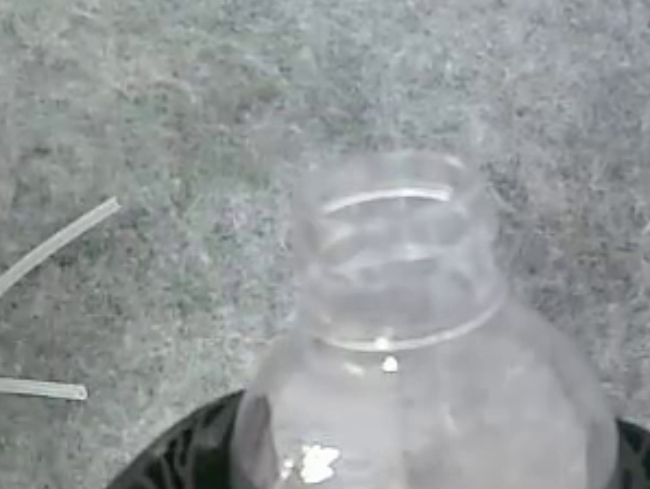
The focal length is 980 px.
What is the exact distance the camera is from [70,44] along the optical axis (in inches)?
9.54

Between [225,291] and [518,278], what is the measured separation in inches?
2.57

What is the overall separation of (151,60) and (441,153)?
0.072 metres

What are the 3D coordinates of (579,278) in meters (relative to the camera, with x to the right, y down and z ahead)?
(0.055, 0.007, 0.210)

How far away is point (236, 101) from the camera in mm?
232

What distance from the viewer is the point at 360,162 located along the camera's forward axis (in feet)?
0.732

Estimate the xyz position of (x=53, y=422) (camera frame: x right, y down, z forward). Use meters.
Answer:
(-0.059, 0.039, 0.223)

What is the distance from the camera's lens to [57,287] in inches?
9.02

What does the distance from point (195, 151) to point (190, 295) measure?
0.110 ft

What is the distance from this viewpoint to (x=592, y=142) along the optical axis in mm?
216

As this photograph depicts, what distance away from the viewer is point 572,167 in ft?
0.707

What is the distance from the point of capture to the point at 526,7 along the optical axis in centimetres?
22.6

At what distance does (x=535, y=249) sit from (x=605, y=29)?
0.054 meters

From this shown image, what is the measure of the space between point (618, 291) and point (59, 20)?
0.477ft

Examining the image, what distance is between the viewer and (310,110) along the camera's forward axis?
9.00 inches

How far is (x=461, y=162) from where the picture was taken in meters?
0.219

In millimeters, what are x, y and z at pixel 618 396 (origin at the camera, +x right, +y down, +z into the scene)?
(62, 32, 203)
